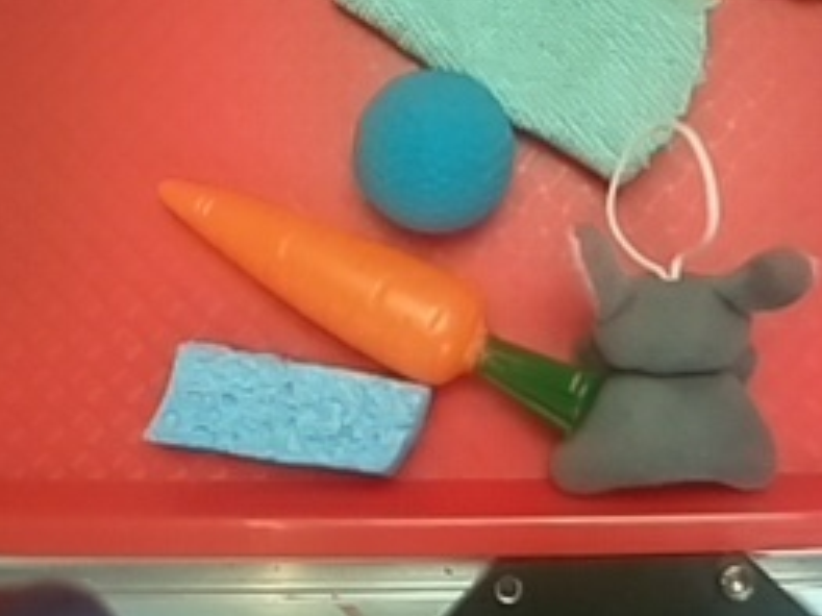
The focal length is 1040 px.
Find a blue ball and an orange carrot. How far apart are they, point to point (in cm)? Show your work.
Blue ball: at (436, 151), depth ≈ 25.6 cm
Orange carrot: at (323, 279), depth ≈ 27.2 cm
Difference across the image ≈ 4.4 cm
Depth difference = 27.2 - 25.6 = 1.6 cm
Straight-line distance = √(difference across the image² + depth difference²) = √(4.4² + 1.6²) = 4.7 cm
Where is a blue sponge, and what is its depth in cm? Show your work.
Pixel: (289, 411)
Opposite edges: (165, 390), (417, 437)
Size in the image = √((417 - 165)² + (437 - 390)²) = 256 px
Physical size ≈ 6.8 cm
Depth = focal length · physical size / size in the image = 1040 · 6.8 / 256 = 27.6 cm
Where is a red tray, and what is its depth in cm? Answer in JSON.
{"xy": [60, 1], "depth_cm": 28.6}
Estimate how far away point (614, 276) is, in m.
0.245
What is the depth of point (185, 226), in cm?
28.3
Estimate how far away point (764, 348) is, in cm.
28.4
